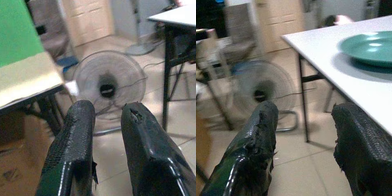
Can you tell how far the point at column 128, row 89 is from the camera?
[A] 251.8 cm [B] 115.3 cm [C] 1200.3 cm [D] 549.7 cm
[B] 115.3 cm

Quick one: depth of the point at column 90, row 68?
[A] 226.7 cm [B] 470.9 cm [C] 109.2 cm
[C] 109.2 cm

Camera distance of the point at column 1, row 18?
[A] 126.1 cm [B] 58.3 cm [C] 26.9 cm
[B] 58.3 cm

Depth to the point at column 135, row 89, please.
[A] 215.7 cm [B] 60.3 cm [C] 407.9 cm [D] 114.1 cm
[D] 114.1 cm

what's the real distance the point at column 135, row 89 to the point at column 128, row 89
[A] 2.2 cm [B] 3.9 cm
[B] 3.9 cm

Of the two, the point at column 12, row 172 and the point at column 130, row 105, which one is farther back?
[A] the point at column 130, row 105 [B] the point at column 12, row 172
[B] the point at column 12, row 172

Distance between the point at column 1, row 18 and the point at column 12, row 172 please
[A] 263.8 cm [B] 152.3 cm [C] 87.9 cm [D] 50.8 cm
[D] 50.8 cm

